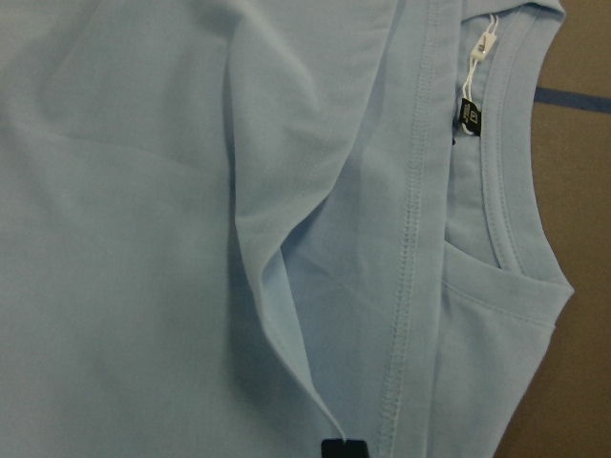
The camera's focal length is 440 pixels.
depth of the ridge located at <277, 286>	19.6 centimetres.
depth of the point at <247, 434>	17.7 centimetres.
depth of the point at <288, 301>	19.5 centimetres.
